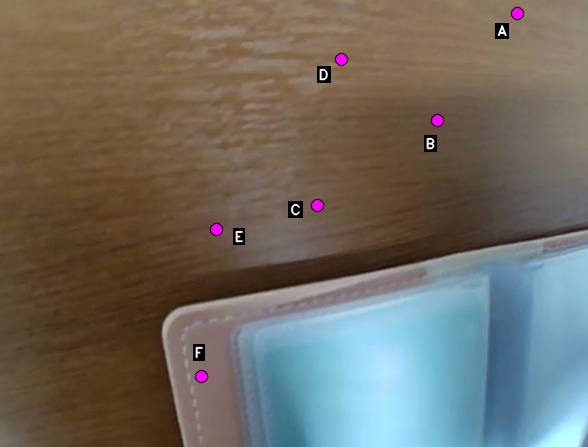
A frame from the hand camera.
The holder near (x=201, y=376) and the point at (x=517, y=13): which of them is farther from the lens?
The point at (x=517, y=13) is farther.
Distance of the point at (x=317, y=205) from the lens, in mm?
It's roughly 100 mm from the lens.
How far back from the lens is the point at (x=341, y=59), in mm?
About 99 mm from the camera.
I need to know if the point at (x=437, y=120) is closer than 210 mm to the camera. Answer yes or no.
Yes.
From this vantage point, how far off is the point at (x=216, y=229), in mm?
Close to 94 mm.
